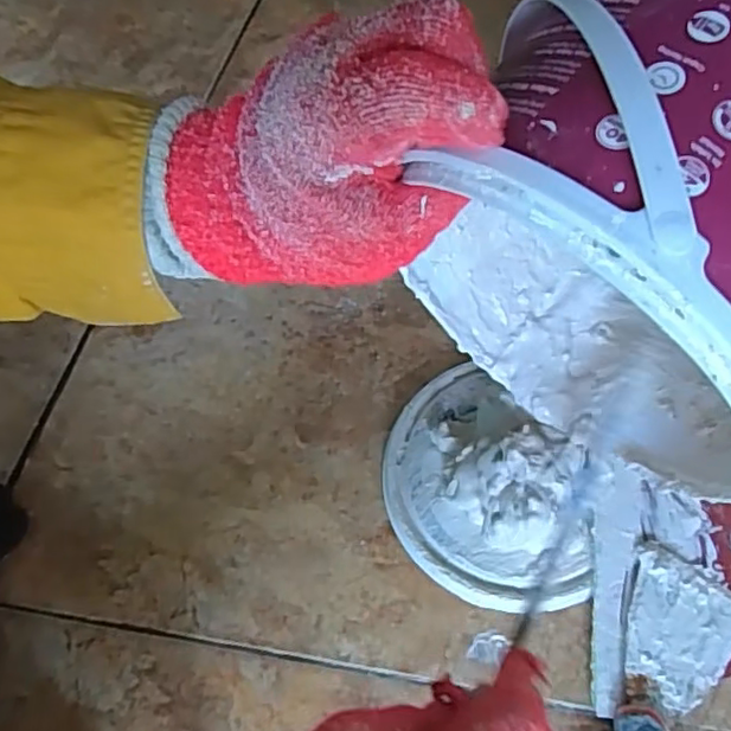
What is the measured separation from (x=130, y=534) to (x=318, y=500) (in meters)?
0.117

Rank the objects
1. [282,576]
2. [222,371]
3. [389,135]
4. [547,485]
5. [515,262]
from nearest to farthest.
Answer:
[389,135]
[515,262]
[547,485]
[282,576]
[222,371]

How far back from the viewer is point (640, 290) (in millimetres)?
184

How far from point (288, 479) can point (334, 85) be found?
0.334m

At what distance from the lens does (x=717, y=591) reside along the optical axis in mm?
417

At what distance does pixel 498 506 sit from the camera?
42.5 cm

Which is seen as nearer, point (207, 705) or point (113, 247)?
point (113, 247)

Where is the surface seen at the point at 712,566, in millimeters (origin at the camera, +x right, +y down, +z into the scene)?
(217, 125, 425)

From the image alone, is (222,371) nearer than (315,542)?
No

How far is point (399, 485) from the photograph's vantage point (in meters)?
0.469

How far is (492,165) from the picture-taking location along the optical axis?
20.1cm

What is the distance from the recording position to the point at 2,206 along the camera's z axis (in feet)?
0.850

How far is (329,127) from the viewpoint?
20.0 centimetres

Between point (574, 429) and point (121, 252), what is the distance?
0.213 meters

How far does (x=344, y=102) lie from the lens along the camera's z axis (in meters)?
0.191

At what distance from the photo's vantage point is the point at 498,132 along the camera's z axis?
0.658ft

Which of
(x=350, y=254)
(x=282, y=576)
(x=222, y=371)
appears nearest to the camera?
(x=350, y=254)

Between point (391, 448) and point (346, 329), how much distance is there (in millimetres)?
108

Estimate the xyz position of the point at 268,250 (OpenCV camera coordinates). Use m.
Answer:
(-0.032, -0.040, 0.255)

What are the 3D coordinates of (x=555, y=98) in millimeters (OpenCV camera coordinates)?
(57, -80, 211)

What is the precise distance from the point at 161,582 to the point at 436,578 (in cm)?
16.8

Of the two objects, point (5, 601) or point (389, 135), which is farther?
point (5, 601)

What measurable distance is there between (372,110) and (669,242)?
0.276 ft
